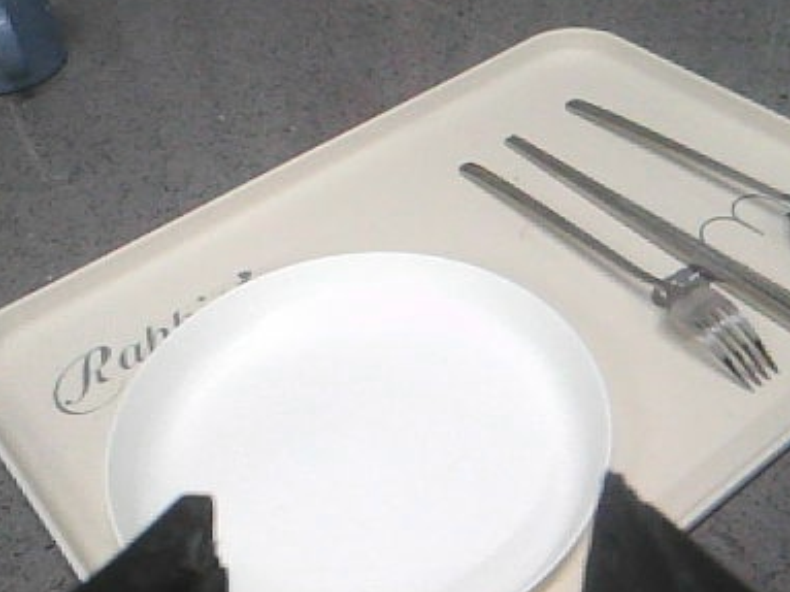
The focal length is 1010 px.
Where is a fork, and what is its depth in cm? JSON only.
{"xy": [700, 314], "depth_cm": 39.8}
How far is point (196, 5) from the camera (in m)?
0.642
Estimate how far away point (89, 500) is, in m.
0.376
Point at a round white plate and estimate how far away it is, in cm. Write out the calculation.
Location: (388, 421)
Edges: (108, 455), (607, 455)
Span in the image = 607 - 108 = 499 px
Real span ≈ 17.8 cm
Distance from the camera = focal length · real span / span in the image = 1010 · 17.8 / 499 = 36.0 cm
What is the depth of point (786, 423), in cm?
37.4
